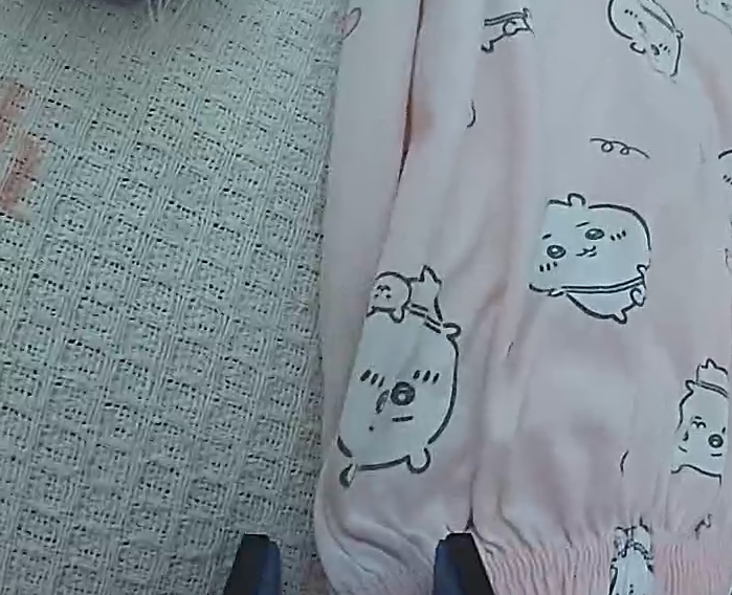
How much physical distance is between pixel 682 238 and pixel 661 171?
0.069ft

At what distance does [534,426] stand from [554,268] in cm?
4.0

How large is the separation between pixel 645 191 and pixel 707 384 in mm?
61

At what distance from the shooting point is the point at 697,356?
0.175 m

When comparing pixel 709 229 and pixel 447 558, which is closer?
pixel 447 558

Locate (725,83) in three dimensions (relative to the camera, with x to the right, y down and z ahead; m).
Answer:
(0.133, -0.085, 0.207)

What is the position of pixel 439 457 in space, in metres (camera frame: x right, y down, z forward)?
(0.015, 0.033, 0.129)

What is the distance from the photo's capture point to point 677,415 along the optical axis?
0.548 ft

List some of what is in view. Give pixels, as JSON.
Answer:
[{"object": "pink trousers", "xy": [567, 281]}]

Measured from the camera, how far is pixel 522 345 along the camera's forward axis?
5.65 inches

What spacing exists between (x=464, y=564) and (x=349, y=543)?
0.093ft

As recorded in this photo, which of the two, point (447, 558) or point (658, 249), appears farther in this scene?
point (658, 249)

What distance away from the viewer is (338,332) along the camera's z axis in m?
0.132

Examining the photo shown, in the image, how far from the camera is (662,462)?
0.532 feet

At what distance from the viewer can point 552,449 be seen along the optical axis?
142 mm

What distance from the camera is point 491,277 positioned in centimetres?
14.0

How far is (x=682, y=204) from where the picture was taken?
0.181 m
